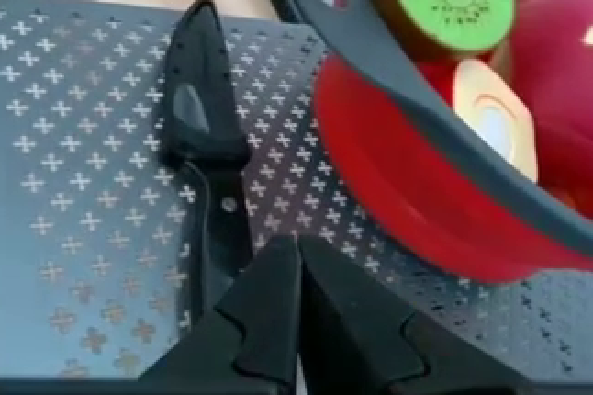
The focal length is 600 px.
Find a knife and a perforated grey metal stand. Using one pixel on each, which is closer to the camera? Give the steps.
Knife: pixel (201, 135), depth ~ 22.3 cm
Perforated grey metal stand: pixel (50, 203), depth ~ 19.6 cm
Comparison: 19.6 < 22.3
Closer to the camera: perforated grey metal stand
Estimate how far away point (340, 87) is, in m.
0.245
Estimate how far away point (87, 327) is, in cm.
17.7
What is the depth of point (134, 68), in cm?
25.0
